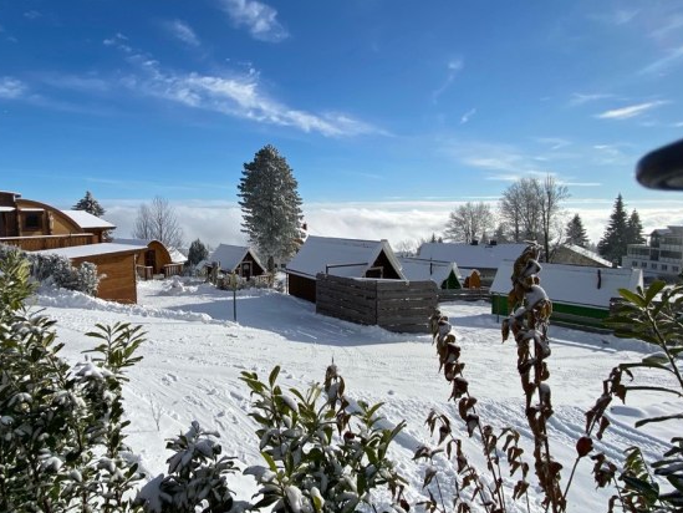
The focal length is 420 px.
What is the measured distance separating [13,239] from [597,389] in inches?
1035

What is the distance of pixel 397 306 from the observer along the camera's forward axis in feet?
49.2

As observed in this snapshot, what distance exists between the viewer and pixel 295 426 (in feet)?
5.89

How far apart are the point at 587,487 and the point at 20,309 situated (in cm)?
667

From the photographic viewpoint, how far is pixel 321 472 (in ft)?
5.61

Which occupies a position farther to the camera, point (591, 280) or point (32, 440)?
point (591, 280)

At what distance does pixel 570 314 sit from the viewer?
21.5 meters

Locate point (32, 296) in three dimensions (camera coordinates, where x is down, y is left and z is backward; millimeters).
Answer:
(345, 2611, -3274)

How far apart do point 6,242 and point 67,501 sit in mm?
25366

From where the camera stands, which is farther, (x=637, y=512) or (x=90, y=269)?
(x=90, y=269)

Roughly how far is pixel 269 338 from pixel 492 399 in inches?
252

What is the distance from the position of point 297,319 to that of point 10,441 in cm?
1520

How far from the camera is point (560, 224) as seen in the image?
4420cm

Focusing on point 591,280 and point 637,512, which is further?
point 591,280

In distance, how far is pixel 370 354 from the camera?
38.5 feet

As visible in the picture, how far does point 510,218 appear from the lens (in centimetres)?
5313

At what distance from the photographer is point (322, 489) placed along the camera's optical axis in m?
1.65

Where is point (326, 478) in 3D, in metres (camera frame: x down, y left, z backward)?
(0.87, 0.07, -1.68)

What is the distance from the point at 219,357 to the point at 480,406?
548 cm

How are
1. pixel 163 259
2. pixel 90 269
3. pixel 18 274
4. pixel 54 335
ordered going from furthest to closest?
pixel 163 259, pixel 90 269, pixel 18 274, pixel 54 335

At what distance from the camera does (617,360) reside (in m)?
13.1

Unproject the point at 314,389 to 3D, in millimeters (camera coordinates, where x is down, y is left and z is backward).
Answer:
(655, 145, -2093)

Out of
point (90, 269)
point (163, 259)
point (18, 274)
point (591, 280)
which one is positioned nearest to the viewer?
point (18, 274)
